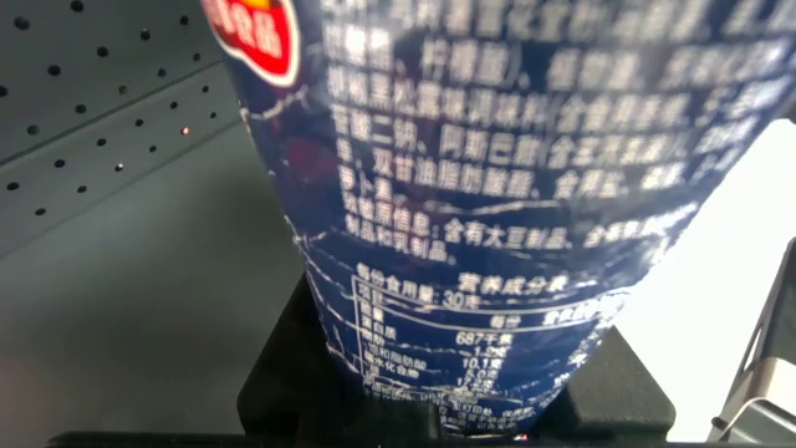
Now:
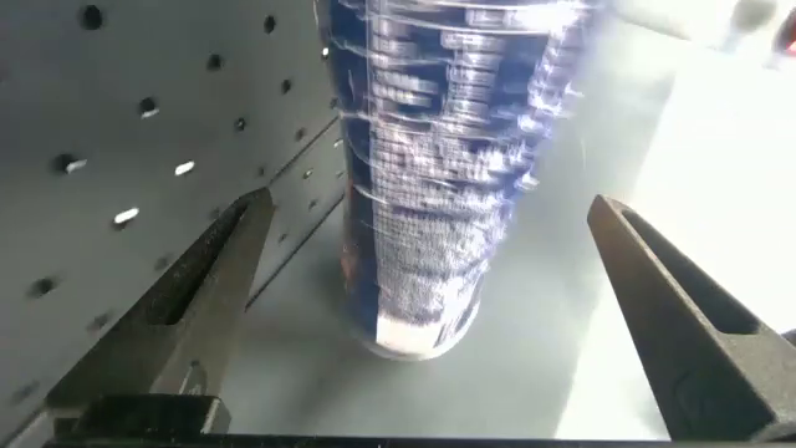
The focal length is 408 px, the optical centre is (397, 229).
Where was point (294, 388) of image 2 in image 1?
[221, 185]
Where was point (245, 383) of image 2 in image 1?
[193, 177]
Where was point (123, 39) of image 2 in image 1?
out of view
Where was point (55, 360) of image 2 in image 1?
[95, 103]
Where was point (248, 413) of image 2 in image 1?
[190, 190]
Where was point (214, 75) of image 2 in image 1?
out of view
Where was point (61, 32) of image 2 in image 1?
out of view
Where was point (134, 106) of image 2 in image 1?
out of view
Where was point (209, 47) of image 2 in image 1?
out of view
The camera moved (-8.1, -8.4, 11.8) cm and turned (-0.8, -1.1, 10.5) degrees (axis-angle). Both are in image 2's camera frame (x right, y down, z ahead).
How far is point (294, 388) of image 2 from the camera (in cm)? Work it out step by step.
Same point in image 1: (221, 185)
Lens distortion: small
Corrected for the turn = (221, 185) rotated by (0.8, 1.1, -10.5) degrees = (224, 212)
Parallax in y = 212 − 388 = -176 px
Pixels from centre = 212 − 229 = -17 px
Depth = (focal length × move down − pixels from centre × move ahead) / parallax = (408 × (-8.4) − (-17) × 11.8) / (-176) = (-3427.2 − (-200.6)) / (-176) = -3226.6 / (-176) = 18.3 cm
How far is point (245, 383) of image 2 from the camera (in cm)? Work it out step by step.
Same point in image 1: (193, 177)
Lens distortion: small
Corrected for the turn = (193, 177) rotated by (0.8, 1.1, -10.5) degrees = (196, 209)
Parallax in y = 209 − 383 = -174 px
Pixels from centre = 209 − 229 = -20 px
Depth = (focal length × move down − pixels from centre × move ahead) / parallax = (408 × (-8.4) − (-20) × 11.8) / (-174) = (-3427.2 − (-236)) / (-174) = -3191.2 / (-174) = 18.3 cm
